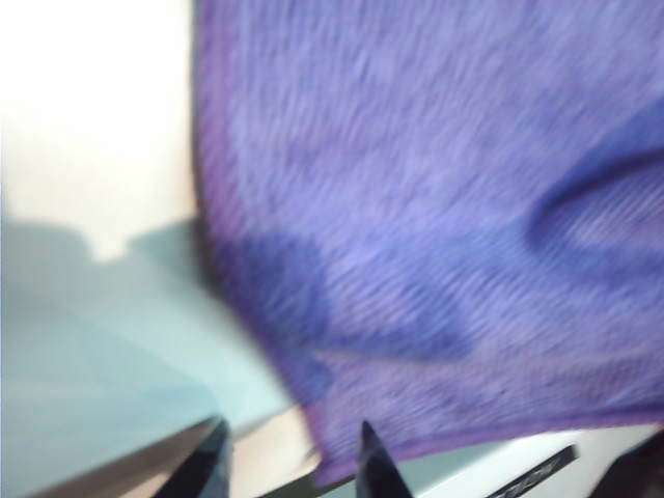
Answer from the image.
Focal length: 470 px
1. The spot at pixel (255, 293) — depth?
About 9.3 centimetres.
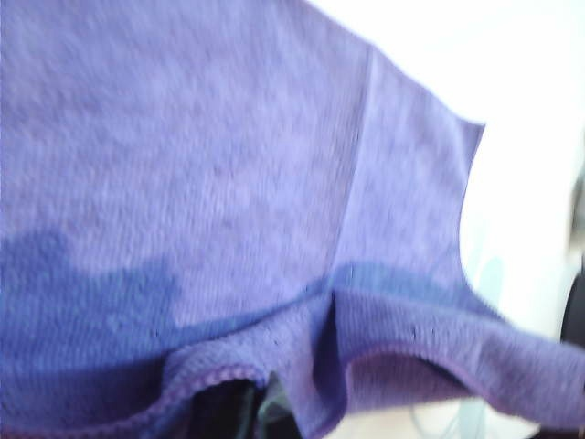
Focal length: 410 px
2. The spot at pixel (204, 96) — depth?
About 14.6 centimetres.
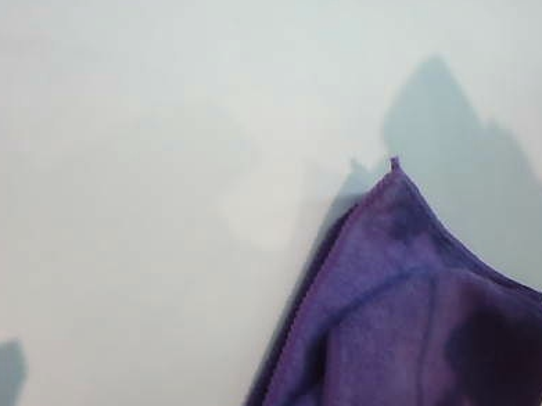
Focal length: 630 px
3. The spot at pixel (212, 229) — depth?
About 24.3 centimetres.
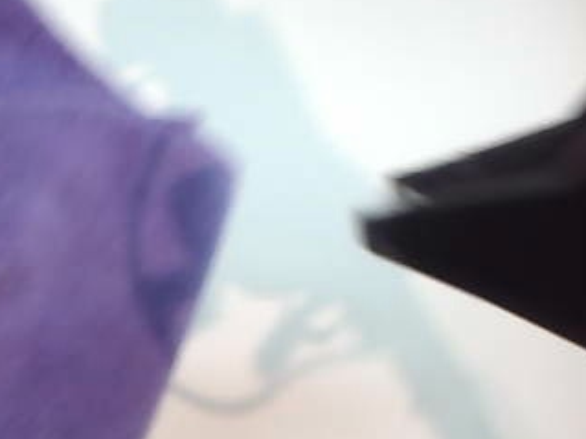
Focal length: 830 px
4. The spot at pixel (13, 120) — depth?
About 26.9 centimetres.
